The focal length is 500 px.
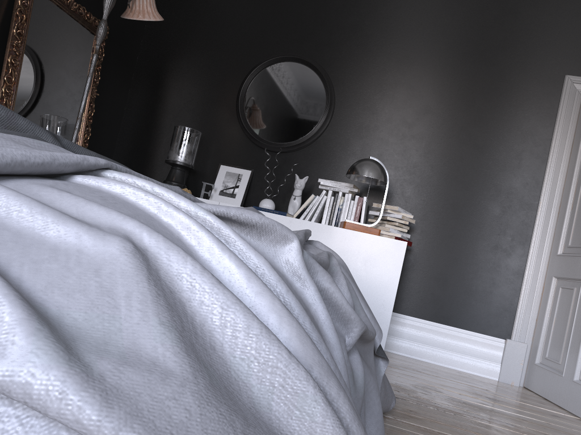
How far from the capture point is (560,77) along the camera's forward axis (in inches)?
162

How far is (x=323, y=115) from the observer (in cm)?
447

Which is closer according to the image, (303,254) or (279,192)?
(303,254)

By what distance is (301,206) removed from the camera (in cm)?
410

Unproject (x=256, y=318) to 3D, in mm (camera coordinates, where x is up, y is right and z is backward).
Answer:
(-119, -45, -660)

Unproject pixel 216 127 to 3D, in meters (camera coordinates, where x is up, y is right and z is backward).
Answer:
(0.94, -0.70, -4.73)

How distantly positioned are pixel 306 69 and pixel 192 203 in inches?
154

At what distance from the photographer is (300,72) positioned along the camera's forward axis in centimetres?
457

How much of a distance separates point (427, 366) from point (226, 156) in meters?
2.53

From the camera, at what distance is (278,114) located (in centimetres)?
458

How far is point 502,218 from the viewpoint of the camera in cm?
411

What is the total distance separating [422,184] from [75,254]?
395cm

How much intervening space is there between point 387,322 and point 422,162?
1.49m

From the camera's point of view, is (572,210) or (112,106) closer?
(572,210)

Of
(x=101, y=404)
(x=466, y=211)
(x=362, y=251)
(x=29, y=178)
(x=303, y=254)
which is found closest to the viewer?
(x=101, y=404)

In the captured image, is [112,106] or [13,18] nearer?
[13,18]

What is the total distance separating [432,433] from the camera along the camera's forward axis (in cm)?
218

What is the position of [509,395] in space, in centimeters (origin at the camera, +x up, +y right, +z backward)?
(-116, 151, -347)

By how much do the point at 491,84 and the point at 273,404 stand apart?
4225 millimetres

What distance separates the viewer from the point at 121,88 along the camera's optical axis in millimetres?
4836

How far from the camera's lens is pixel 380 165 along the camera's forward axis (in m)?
3.75

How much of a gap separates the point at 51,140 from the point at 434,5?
13.5 ft

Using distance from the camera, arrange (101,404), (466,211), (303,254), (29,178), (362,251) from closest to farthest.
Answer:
(101,404)
(29,178)
(303,254)
(362,251)
(466,211)
